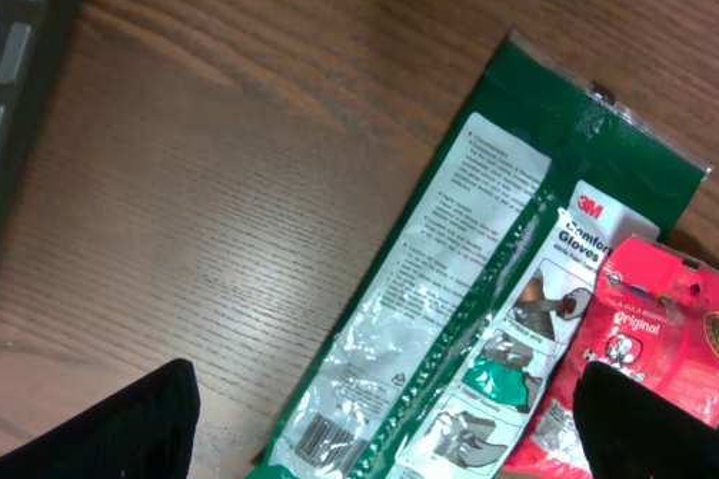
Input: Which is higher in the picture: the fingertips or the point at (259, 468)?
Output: the fingertips
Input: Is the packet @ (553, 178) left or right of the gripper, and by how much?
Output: right by 9.2cm
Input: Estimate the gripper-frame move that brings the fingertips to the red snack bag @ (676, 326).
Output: right by 15.9cm, down by 8.8cm and forward by 12.9cm
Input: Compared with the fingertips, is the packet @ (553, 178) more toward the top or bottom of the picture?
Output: top
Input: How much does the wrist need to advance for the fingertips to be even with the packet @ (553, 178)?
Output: 16.5cm
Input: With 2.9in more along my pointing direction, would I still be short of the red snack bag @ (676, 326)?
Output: yep
